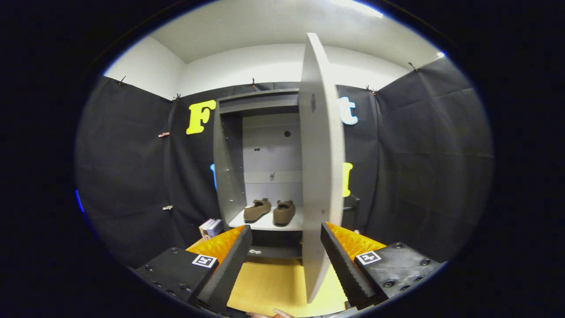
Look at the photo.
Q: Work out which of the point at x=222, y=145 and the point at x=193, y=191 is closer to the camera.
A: The point at x=222, y=145 is closest.
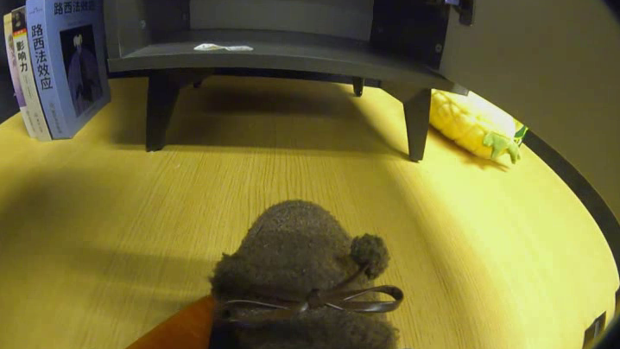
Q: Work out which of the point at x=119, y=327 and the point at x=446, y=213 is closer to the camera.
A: The point at x=119, y=327 is closest.
